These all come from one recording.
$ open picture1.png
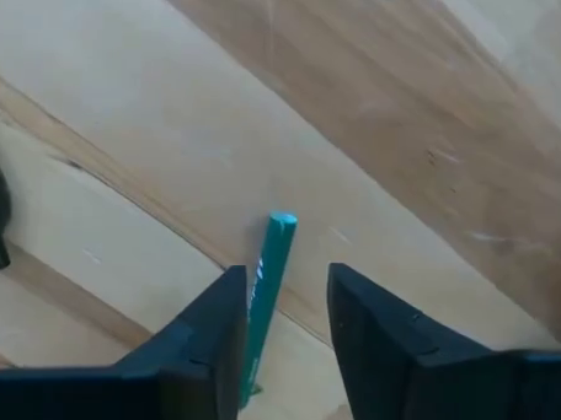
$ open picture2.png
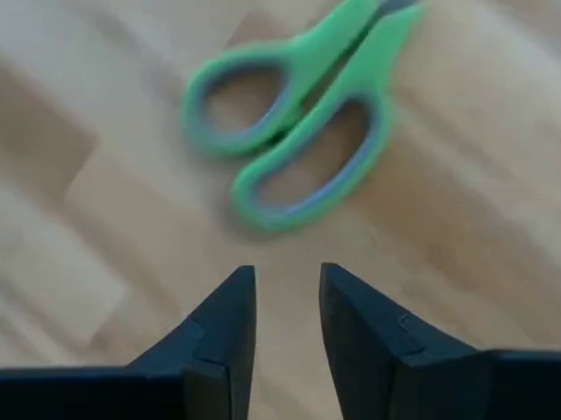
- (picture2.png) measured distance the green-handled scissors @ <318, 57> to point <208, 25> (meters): 0.050
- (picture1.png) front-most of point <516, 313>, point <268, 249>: point <268, 249>
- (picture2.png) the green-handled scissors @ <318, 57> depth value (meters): 0.152
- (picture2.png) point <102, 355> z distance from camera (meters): 0.177
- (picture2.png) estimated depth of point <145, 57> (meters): 0.166
